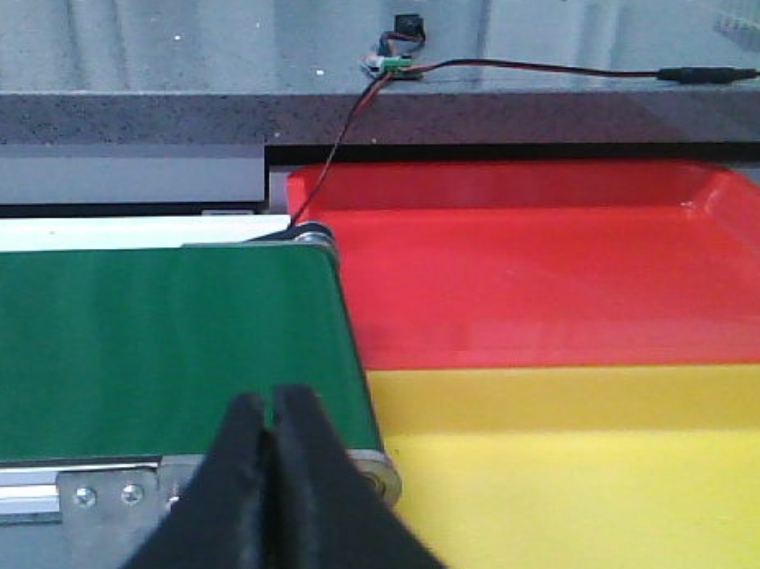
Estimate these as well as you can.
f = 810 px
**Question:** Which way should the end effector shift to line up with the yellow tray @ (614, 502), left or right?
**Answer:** Right

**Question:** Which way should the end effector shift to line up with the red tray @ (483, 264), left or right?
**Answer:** Right

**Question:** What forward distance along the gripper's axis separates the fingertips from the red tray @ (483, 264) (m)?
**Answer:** 0.395 metres

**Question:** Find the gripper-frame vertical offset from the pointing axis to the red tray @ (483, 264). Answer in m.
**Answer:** Down 0.135 metres

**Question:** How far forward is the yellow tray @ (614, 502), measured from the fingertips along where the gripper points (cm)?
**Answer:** 18.4 centimetres

